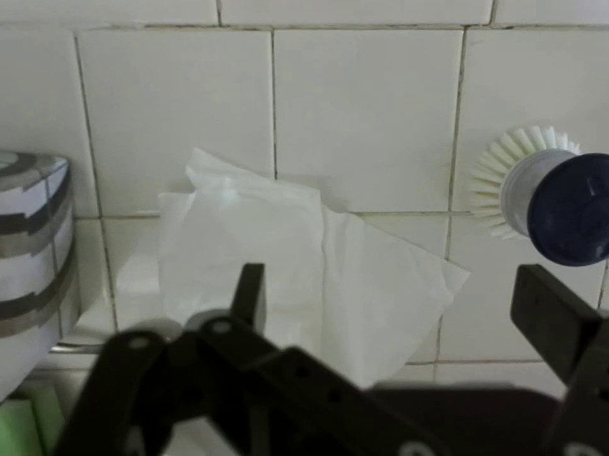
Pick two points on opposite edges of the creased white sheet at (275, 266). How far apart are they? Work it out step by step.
Actual size ≈ 19.8 cm
Endpoints: (161, 226), (438, 323)
Apparent size = √((438 - 161)² + (323 - 226)²) = 293 px
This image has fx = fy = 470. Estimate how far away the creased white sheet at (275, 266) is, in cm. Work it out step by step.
Distance = focal length · actual size / apparent size = 470 · 19.8 / 293 = 31.8 cm
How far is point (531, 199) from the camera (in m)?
0.232
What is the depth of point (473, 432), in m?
0.084
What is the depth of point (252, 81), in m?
0.272
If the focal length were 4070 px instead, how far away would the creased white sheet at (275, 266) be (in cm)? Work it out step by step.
Distance = focal length · actual size / apparent size = 4070 · 19.8 / 293 = 275.0 cm
